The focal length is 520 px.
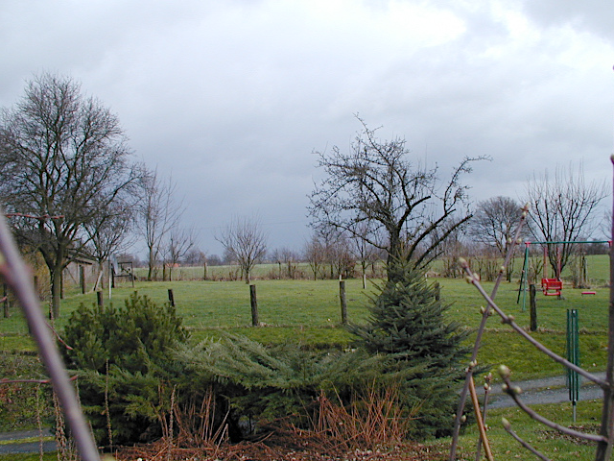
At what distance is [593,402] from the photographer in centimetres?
905

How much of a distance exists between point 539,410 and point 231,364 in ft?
18.0

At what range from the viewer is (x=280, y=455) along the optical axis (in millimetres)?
5262

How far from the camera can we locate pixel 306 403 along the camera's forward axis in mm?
5826

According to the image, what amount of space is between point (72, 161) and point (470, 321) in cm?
1398

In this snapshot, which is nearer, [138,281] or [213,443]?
[213,443]

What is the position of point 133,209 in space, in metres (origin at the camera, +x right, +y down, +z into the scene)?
(-6.59, -0.78, 19.93)

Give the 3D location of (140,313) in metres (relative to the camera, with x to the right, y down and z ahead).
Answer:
(-2.11, 1.05, 6.63)

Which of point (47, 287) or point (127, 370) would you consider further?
point (47, 287)

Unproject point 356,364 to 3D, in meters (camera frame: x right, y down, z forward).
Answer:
(0.59, 1.60, 6.17)

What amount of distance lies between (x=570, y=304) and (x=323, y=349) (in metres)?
11.4

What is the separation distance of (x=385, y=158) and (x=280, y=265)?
104 feet

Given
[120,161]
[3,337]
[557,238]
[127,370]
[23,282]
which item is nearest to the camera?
[23,282]

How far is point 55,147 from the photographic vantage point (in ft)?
55.6

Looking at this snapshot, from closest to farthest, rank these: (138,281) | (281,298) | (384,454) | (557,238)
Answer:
(384,454), (281,298), (557,238), (138,281)

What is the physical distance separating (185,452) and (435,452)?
255 centimetres

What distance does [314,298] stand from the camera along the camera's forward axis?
76.8 ft

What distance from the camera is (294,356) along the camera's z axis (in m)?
6.54

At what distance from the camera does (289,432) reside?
5.72 m

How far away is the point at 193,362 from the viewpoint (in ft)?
20.0

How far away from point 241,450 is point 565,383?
26.3 feet

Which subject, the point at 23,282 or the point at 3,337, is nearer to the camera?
the point at 23,282

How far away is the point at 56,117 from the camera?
661 inches
